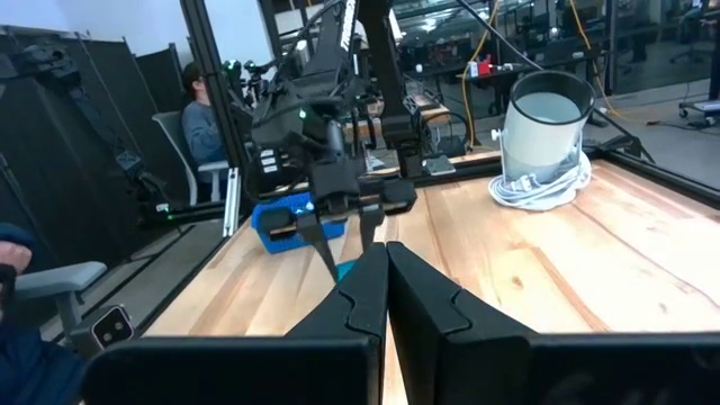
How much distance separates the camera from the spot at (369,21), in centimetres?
I'd say 62.3 cm.

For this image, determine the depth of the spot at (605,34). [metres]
The depth is 4.322 m.

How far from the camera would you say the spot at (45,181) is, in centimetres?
226.9 cm or so.

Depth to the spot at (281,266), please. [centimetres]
The depth is 54.6 cm.

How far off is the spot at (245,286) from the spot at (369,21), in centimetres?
47.3 cm

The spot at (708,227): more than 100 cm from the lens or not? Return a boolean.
false

